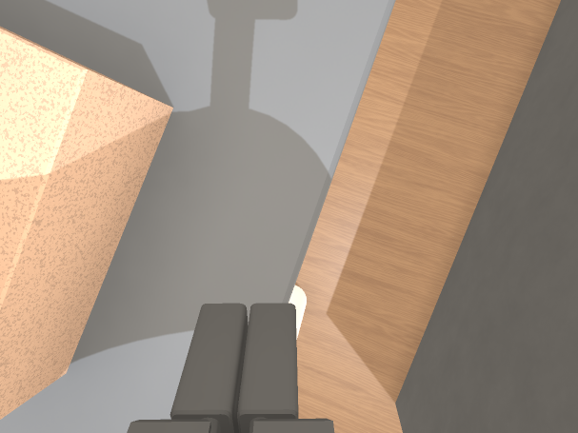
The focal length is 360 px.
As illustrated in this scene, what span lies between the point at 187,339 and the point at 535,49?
1063 millimetres

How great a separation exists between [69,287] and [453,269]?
93.8cm

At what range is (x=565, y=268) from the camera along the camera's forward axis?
0.52 metres

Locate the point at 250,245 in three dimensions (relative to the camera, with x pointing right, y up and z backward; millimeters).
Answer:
(-15, -12, -144)

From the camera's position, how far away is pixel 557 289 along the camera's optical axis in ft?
1.71

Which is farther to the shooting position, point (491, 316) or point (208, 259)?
point (491, 316)

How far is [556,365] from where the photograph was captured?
0.47 meters

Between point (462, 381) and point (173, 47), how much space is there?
77.2 centimetres

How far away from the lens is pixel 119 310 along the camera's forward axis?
15.5 centimetres

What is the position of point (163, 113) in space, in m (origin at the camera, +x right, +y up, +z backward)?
(-0.049, 0.040, -0.138)

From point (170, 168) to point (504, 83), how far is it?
0.98 metres

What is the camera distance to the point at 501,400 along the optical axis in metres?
0.56

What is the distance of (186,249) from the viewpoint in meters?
0.15

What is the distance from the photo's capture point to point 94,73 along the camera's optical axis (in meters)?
0.10

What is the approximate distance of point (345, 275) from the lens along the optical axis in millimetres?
978

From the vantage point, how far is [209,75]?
0.14m

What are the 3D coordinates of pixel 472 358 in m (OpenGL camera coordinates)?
(0.351, -0.271, -0.682)

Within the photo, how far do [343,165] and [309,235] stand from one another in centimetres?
83.2

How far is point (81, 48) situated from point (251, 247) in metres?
0.11
